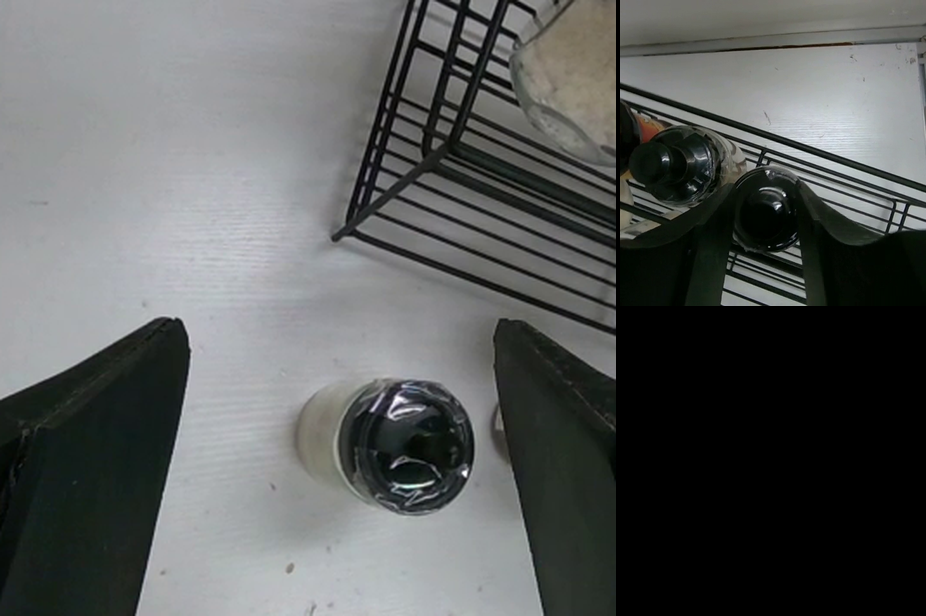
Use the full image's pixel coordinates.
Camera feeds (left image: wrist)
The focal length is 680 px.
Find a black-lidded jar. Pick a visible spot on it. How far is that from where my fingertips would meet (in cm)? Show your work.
Where the fingertips would meet: pixel (339, 333), depth ≈ 14.9 cm
Black-lidded jar: pixel (388, 441), depth ≈ 30.6 cm
Forward = object depth - fingertip depth = 30.6 - 14.9 = 15.7 cm
Right of the fingertips ≈ 1.6 cm
Down from the fingertips ≈ 6.7 cm
Total distance = √(forward² + right² + down²) = √(15.7² + 1.6² + 6.7²) = 17.1 cm
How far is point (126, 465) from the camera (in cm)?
11.1
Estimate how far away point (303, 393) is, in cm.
41.2
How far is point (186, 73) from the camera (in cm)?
42.6
